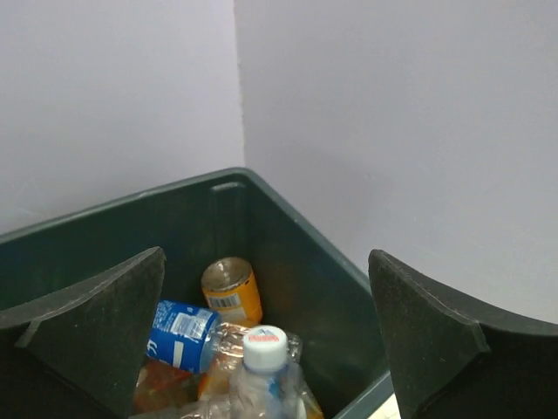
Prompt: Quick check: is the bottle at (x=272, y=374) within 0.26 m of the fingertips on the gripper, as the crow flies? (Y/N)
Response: Y

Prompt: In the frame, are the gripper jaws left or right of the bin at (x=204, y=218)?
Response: right

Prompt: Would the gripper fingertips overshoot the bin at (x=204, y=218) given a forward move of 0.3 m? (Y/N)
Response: Y

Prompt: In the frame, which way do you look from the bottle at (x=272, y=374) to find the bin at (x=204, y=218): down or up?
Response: up

